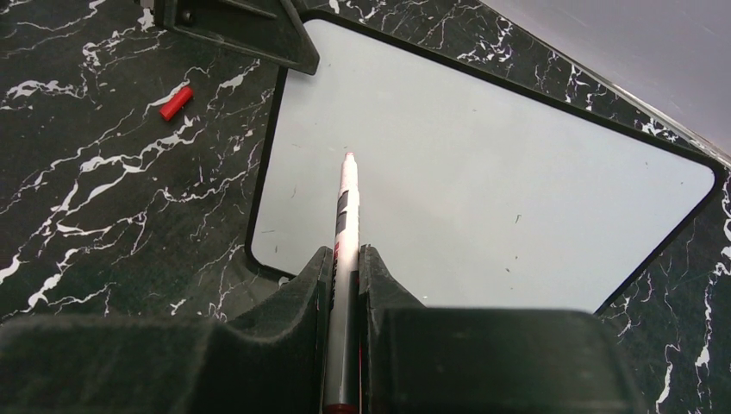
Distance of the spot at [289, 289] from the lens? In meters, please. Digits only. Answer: 0.10
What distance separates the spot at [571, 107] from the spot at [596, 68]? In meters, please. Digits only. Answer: 0.42
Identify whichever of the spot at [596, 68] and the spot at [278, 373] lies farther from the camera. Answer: spot at [596, 68]
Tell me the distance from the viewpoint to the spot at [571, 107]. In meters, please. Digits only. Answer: 0.23
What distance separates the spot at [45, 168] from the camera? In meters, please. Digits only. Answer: 0.34
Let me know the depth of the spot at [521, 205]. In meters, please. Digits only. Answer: 0.27
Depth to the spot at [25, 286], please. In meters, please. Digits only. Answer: 0.30
